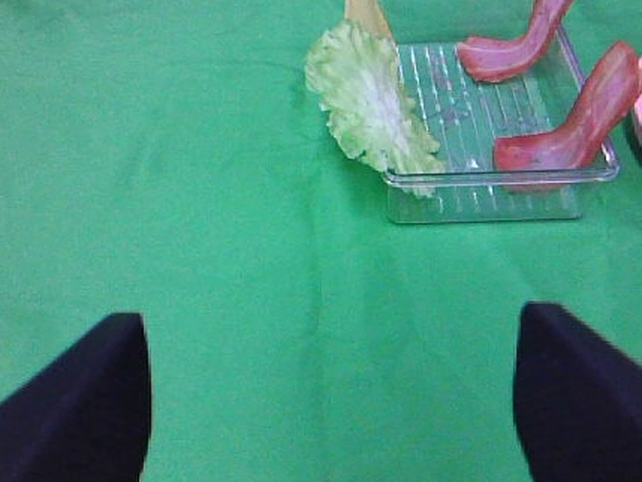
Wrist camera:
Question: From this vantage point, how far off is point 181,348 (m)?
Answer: 0.403 meters or so.

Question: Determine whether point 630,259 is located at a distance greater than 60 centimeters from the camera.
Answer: no

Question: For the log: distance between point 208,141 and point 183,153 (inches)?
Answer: The distance is about 0.8 inches.

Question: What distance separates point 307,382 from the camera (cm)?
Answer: About 39.1 centimeters from the camera.

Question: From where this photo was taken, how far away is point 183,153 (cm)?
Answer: Approximately 48.7 centimeters.

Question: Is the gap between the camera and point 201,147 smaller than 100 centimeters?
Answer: yes

